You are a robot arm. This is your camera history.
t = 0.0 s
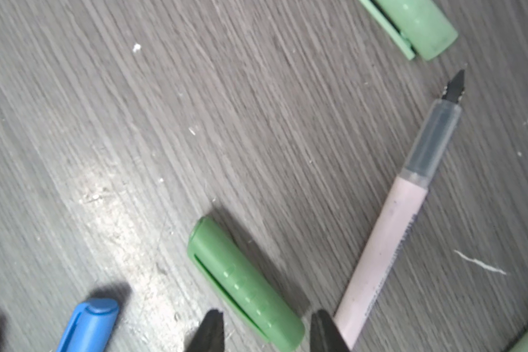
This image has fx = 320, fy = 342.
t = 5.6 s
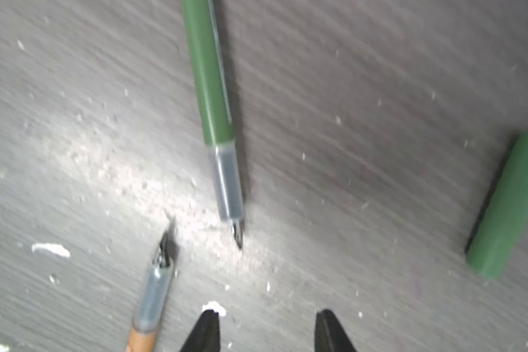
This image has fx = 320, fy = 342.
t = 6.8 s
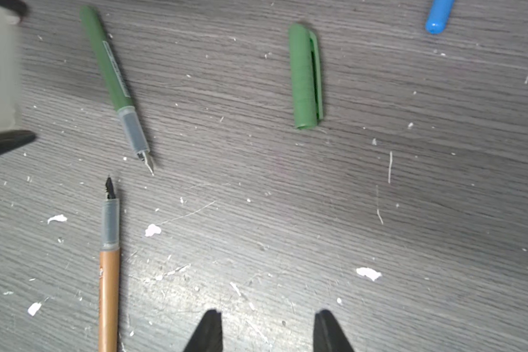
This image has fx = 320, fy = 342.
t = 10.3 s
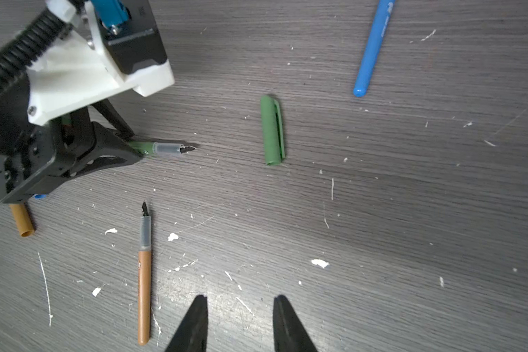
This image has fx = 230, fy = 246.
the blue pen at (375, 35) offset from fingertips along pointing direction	6.0 inches.
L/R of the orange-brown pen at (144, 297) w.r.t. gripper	Left.
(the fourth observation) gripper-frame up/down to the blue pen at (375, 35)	Up by 3.8 inches.
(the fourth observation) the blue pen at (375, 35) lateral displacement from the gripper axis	Right by 4.4 inches.
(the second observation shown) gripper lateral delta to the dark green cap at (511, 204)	Right by 3.9 inches.
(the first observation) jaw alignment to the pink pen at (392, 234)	Right by 1.9 inches, then up by 0.2 inches.
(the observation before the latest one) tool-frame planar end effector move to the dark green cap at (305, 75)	Right by 0.9 inches, then up by 1.4 inches.
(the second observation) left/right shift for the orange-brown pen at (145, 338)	Left by 2.1 inches.
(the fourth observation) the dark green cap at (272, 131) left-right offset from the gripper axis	Right by 1.1 inches.
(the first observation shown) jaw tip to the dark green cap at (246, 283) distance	1.1 inches.
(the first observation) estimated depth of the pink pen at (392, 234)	4.7 inches.
